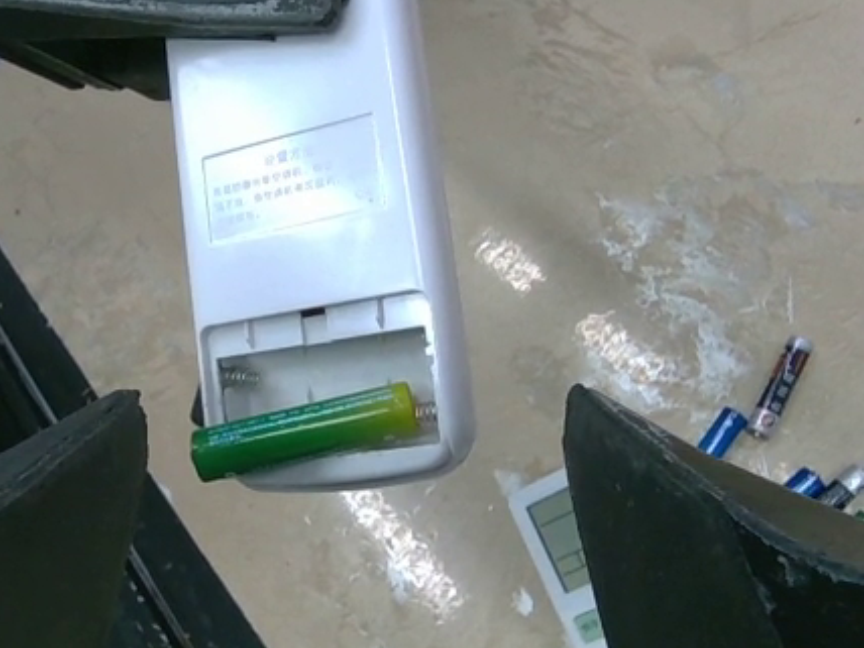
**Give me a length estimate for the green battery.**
About 4.4 cm

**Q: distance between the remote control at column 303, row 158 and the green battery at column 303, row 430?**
About 5.1 cm

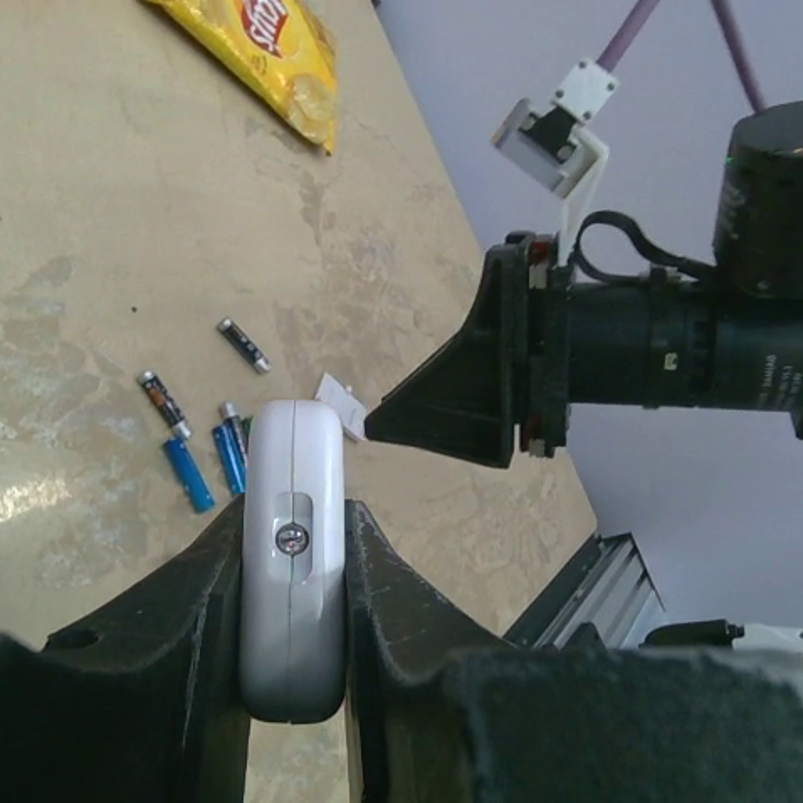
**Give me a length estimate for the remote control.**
About 5.2 cm

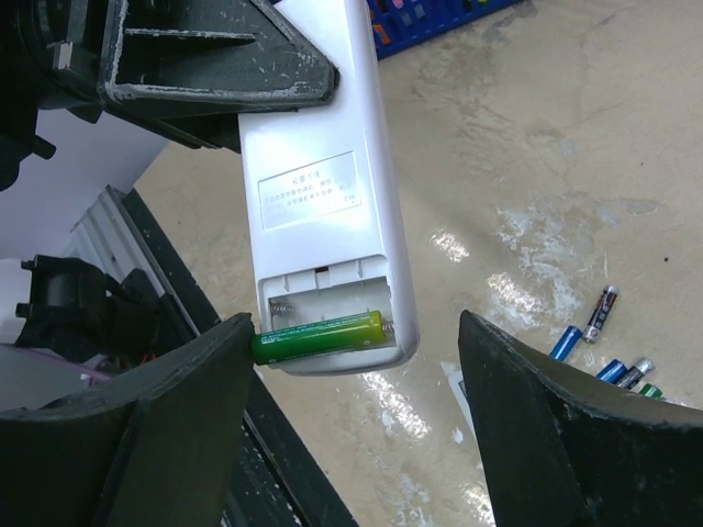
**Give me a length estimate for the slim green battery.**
About 4.5 cm

